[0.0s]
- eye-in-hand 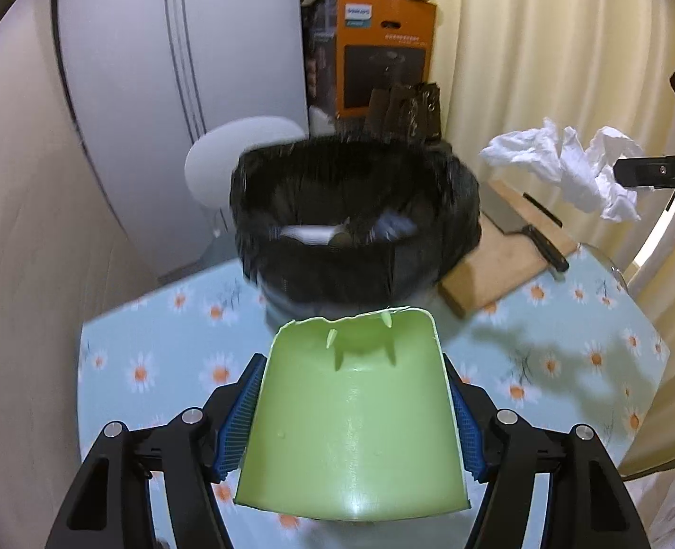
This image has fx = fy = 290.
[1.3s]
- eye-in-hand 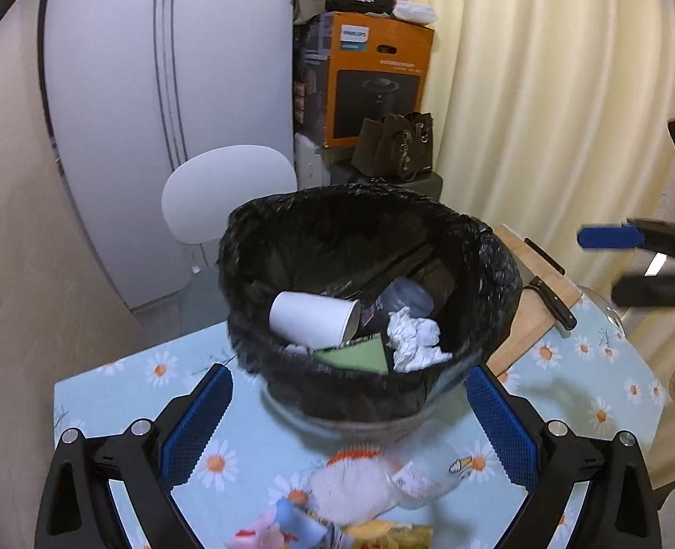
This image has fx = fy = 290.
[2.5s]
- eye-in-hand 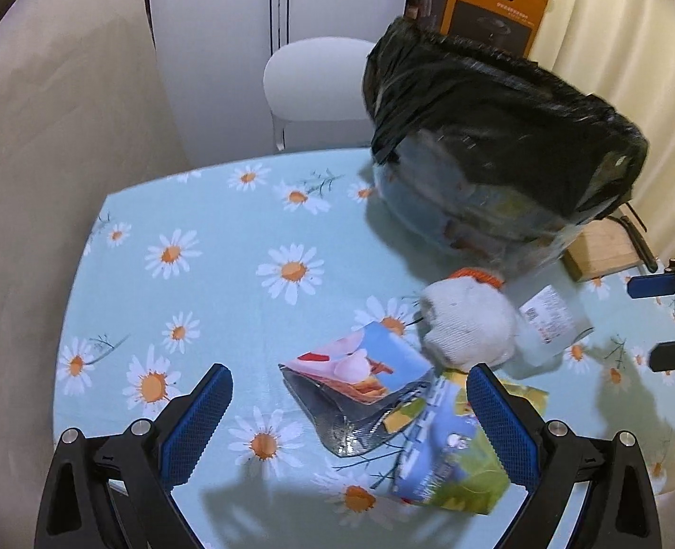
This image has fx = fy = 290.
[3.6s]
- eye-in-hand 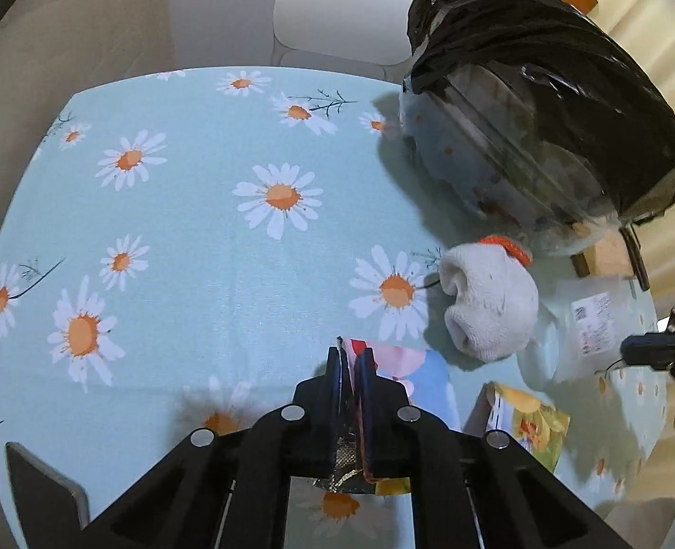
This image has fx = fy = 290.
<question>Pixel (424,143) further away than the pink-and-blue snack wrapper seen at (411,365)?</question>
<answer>Yes.</answer>
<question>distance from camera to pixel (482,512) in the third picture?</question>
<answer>It's 12.4 centimetres away.</answer>
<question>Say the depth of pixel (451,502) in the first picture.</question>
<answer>Estimated at 6.3 centimetres.</answer>
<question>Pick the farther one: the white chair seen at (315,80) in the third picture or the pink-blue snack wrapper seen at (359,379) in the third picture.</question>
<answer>The white chair is further away.</answer>
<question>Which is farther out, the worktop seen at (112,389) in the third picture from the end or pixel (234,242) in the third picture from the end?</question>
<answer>It would be the worktop seen at (112,389) in the third picture from the end.</answer>
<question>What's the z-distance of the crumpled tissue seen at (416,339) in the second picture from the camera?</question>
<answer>Roughly 26.3 centimetres.</answer>
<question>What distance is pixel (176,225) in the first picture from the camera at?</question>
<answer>That's 125.4 centimetres.</answer>
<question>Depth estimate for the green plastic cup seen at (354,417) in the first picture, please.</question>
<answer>The green plastic cup seen at (354,417) in the first picture sits about 9.9 centimetres away.</answer>
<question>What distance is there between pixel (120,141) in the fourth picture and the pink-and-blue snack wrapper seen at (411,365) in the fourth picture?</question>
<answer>~27.6 centimetres</answer>
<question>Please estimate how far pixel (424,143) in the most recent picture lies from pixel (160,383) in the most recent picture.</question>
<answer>Estimated: 22.8 centimetres.</answer>
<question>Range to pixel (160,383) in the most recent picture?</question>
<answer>The camera is 12.7 centimetres from pixel (160,383) in the most recent picture.</answer>
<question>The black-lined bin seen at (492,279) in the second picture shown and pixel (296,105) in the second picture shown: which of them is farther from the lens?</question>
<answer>My answer is pixel (296,105) in the second picture shown.</answer>
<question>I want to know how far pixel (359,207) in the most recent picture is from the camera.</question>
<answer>20.2 centimetres, roughly.</answer>
